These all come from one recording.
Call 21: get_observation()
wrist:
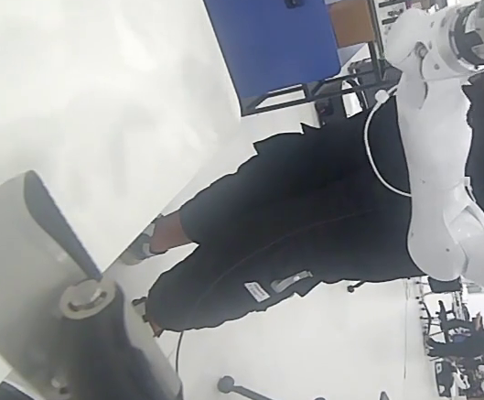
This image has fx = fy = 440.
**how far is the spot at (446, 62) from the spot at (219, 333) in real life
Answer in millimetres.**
1638

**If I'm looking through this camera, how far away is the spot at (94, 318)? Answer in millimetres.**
85

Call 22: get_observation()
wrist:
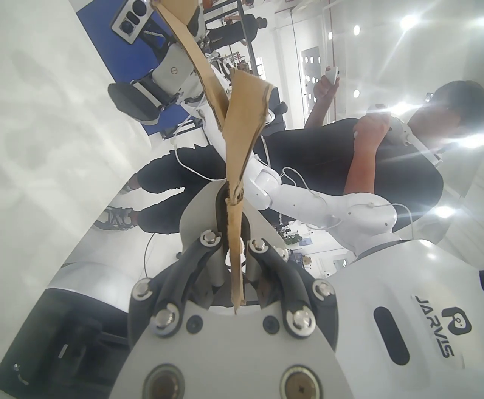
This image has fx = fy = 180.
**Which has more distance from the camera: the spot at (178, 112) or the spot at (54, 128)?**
spot at (178, 112)

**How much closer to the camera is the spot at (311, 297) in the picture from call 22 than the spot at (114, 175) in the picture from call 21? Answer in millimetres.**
385

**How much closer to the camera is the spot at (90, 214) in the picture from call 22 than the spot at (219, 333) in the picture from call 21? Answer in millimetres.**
1575

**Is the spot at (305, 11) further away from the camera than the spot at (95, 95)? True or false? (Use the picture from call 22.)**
True

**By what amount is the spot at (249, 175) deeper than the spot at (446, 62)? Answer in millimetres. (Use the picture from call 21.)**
665

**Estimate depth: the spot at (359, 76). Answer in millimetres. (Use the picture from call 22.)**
4600

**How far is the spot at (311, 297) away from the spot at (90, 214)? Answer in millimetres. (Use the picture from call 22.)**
381

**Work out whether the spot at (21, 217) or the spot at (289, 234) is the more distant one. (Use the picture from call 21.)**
spot at (289, 234)

